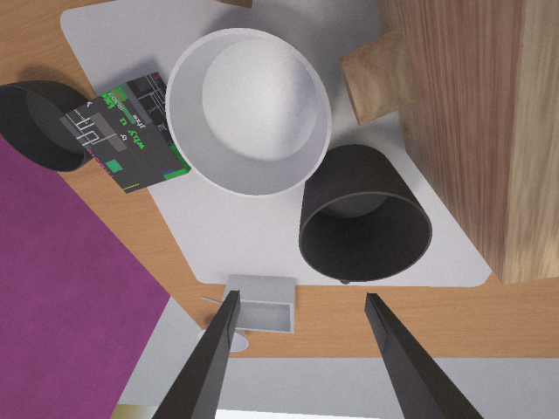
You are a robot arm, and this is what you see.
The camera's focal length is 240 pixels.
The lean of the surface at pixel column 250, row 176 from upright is 6°.
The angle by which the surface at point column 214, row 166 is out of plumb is 6°.
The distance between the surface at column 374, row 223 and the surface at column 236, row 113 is 169 millimetres.
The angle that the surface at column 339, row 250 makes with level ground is 87°.
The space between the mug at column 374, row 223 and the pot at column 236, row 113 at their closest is 9 millimetres.
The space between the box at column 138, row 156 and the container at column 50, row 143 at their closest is 4 millimetres.
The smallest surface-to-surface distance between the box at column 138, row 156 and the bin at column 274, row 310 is 181 millimetres.
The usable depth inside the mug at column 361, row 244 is 79 millimetres.
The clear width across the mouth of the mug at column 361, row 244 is 91 millimetres.
